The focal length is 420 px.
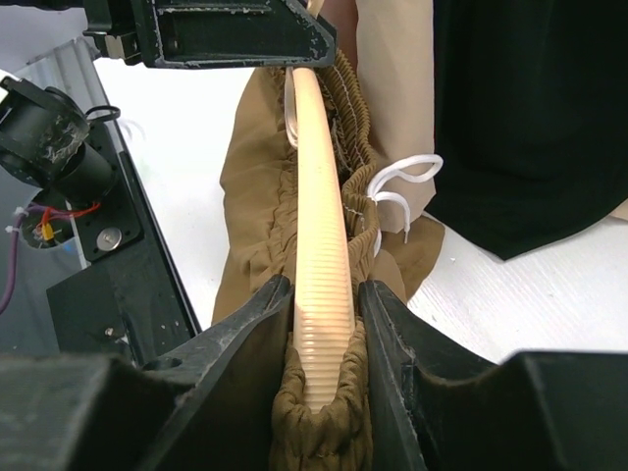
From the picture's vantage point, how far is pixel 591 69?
292mm

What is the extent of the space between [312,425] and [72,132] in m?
0.44

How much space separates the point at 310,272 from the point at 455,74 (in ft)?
0.85

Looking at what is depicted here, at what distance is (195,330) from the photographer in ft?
1.44

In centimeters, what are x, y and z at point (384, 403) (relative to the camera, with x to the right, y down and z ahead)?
(1.3, 3.1, 7.8)

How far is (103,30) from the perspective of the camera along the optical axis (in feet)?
0.59

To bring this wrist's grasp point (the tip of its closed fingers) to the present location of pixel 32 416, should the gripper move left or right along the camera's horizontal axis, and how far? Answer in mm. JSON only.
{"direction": "left", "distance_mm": 25}

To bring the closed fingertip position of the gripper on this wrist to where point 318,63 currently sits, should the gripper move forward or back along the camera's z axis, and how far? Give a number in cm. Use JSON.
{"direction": "forward", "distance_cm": 5.5}

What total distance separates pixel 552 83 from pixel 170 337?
41.1cm

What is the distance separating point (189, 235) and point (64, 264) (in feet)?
0.50

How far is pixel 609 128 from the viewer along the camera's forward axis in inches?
13.43

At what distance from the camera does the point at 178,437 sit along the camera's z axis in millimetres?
46

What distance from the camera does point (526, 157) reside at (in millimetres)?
372

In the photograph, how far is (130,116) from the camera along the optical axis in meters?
0.59

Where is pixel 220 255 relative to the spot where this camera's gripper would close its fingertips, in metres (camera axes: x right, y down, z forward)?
(-0.106, 0.004, 0.318)

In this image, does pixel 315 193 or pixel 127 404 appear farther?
pixel 315 193

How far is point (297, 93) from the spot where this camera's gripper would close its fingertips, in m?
0.10

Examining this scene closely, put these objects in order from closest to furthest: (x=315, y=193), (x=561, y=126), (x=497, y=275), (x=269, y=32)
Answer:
(x=315, y=193) < (x=269, y=32) < (x=561, y=126) < (x=497, y=275)

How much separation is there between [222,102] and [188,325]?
29.3cm

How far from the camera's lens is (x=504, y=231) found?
1.320 feet

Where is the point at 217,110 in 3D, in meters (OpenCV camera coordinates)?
(-0.125, -0.163, 0.556)

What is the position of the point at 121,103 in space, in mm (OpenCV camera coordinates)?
(-268, -184, 599)

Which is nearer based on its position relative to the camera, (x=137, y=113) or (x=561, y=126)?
(x=561, y=126)

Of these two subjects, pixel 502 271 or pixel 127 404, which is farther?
pixel 502 271

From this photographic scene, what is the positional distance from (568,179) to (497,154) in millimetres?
75

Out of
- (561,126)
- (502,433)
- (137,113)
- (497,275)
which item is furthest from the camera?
(137,113)

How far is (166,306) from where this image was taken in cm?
45.2
